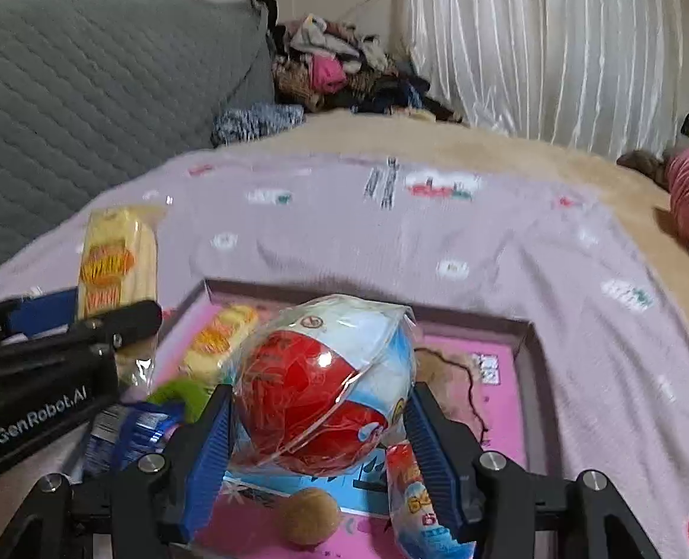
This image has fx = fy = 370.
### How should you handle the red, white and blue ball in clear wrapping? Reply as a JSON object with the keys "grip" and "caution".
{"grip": "hold it gently from both sides", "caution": "avoid squeezing hard or tearing the clear wrapping"}

### Given the brown ball at x=308, y=517 and the red-and-white wrapped ball at x=321, y=387, return the one closer to the camera.
red-and-white wrapped ball

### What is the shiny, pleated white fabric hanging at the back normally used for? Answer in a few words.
Covering a window as a curtain

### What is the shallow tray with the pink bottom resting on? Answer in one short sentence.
The tray is resting on a pale purple patterned cloth.

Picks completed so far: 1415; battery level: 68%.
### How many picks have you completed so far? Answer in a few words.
1415 picks

